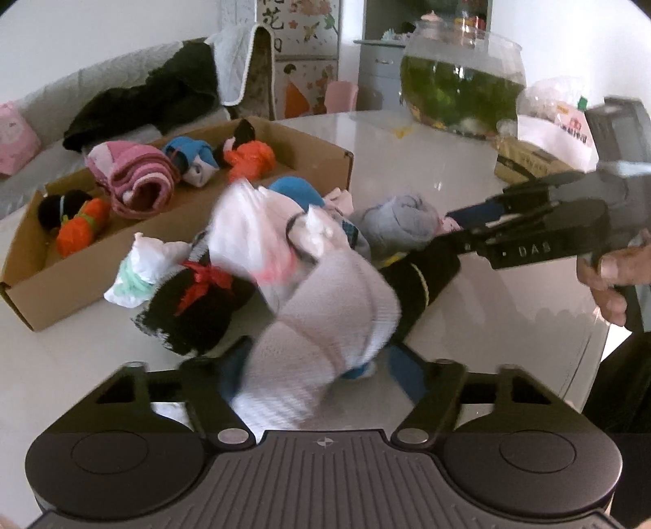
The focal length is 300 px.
The plastic bag at (558, 126) from the rolled white sock at (326, 322), distance in millimeters? Roughly is fine. Answer in JSON.
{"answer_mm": 440}
What depth would a depth sensor at the camera report for the plastic bag at (558, 126) in millimeters? Roughly is fine. Answer in JSON.
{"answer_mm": 297}
How far does the surface at (344, 363) sit from the surface at (177, 246) in millimeters? Roughly is fine. Answer in JSON.
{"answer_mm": 109}
Give the depth of the rolled white sock at (326, 322) relative to the camera. Report lengths in millimeters. Roughly is fine. Answer in JSON.
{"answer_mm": 117}
Checking: how far is the surface at (177, 246) from my camera right now in millimeters? Roughly is fine. Answer in JSON.
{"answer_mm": 153}
how far past the surface at (344, 363) is the surface at (429, 327), depth-wise
Report lengths in millimeters. Roughly is fine. Answer in JSON.
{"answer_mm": 58}
What distance is there between the surface at (429, 327) and the surface at (245, 308) in millimeters? Roughly is fine. Answer in JSON.
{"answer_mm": 114}
